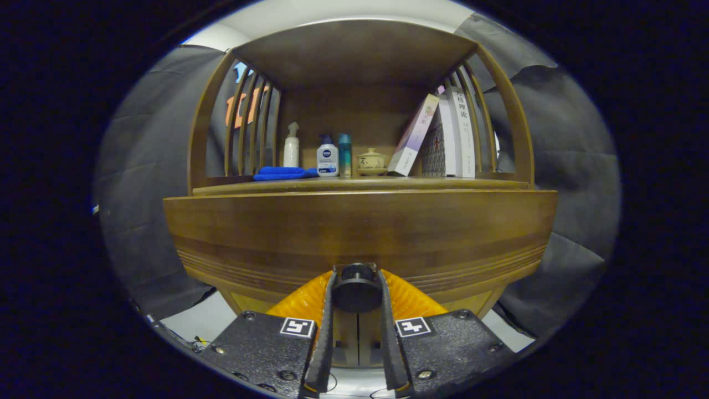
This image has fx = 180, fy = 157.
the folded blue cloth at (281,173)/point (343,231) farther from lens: the folded blue cloth at (281,173)
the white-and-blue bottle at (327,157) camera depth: 47.8 cm
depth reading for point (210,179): 23.5 cm
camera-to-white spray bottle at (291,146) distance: 47.0 cm
